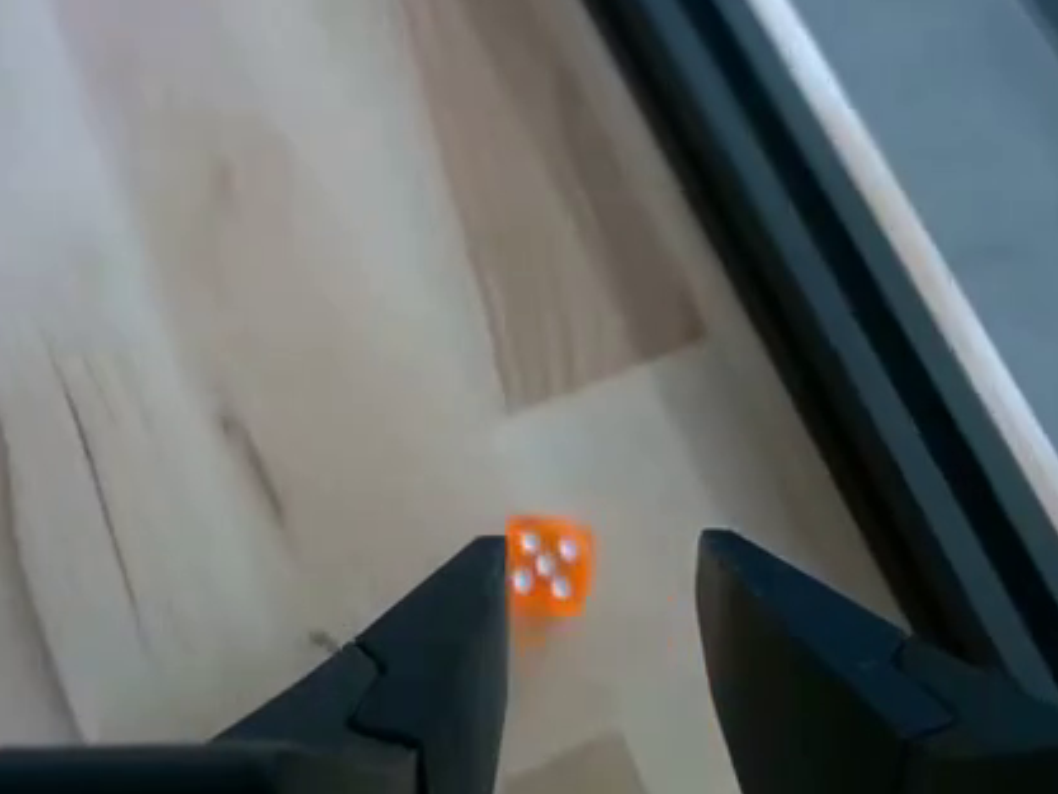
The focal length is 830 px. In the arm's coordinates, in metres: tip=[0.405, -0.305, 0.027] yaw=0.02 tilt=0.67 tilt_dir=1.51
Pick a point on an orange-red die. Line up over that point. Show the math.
Orange-red die: at (549, 541)
Going straight down, the gripper lands at: (593, 604)
Error right in the image ≈ -0.008 m
Error up in the image ≈ 0.010 m
Image right, in the arm's axes = (cos(yaw), sin(yaw)) = (cos(0.02), sin(0.02)) = (1.000, 0.020)
Image up, in the arm's axes = (-sin(yaw), cos(yaw)) = (-0.020, 1.000)
Move = error right × image right + error up × image up = -0.008 × (1.000, 0.020) + 0.010 × (-0.020, 1.000) = (-0.008, 0.010) m
Goal = tip + move = (0.405, -0.305) + (-0.008, 0.010) = (0.397, -0.295) m
Distance to move = √((-0.008)² + 0.010²) = 0.013 m
Lined up before the move (within 0.02 m)? 0.013 < 0.02, so yes
